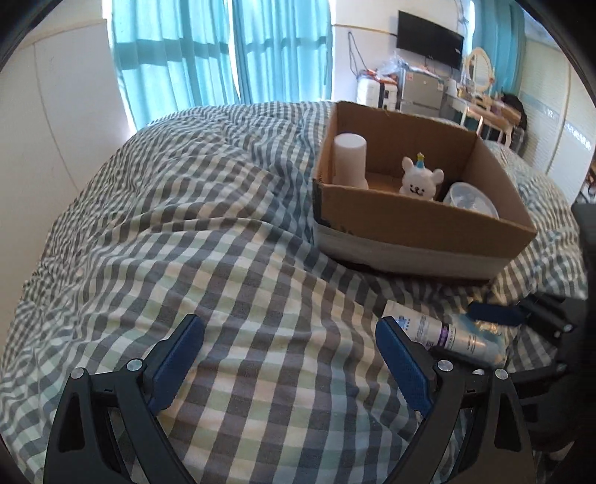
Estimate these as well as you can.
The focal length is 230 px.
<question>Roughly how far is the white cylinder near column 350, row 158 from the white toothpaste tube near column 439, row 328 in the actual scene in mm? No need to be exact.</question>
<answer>173 mm</answer>
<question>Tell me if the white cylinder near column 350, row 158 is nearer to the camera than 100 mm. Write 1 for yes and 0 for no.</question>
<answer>0</answer>
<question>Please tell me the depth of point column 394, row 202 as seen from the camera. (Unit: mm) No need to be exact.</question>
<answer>143 mm</answer>
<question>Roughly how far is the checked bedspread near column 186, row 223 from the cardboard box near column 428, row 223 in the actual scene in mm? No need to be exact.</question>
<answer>184 mm</answer>
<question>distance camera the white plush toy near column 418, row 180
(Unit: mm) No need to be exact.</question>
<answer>230 mm</answer>
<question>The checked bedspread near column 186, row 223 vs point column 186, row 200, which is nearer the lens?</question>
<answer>the checked bedspread near column 186, row 223</answer>
